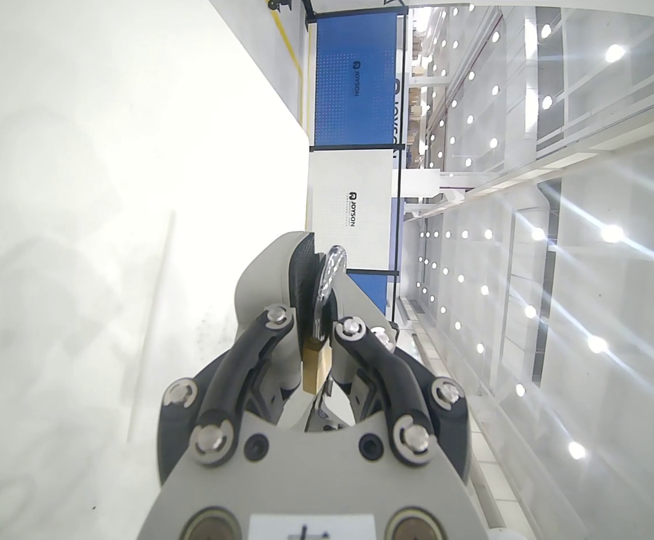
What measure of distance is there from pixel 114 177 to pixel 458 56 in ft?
22.984

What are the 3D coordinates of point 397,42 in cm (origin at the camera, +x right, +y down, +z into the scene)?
(75.8, -242.7, 273.5)

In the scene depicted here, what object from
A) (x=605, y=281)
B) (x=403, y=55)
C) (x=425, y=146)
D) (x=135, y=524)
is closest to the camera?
(x=135, y=524)

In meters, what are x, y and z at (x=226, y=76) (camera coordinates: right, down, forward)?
(-0.112, -0.216, 0.287)

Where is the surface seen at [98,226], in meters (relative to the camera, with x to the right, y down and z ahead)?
(-0.146, -0.028, 0.165)

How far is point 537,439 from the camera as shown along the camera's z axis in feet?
13.417

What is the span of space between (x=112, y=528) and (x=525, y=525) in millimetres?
6008

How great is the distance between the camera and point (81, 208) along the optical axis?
0.153 meters

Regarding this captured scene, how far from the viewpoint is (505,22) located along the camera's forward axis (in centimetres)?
404.6

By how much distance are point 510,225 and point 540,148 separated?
1.345m

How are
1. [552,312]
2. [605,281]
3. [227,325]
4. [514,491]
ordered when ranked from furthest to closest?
1. [514,491]
2. [552,312]
3. [605,281]
4. [227,325]

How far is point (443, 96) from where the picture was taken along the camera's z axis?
19.727ft

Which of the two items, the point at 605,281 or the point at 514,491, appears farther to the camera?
the point at 514,491

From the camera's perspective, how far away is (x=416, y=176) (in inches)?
219.16

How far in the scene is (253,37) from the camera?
1721 mm

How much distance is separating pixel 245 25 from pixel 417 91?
583.9 centimetres

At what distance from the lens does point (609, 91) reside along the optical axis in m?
2.707

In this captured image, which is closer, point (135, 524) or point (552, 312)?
point (135, 524)

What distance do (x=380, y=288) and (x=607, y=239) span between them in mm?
2796

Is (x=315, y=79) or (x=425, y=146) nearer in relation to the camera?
(x=315, y=79)

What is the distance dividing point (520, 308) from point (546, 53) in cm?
386.0

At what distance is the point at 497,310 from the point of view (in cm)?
511.9

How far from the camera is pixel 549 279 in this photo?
4.062 metres
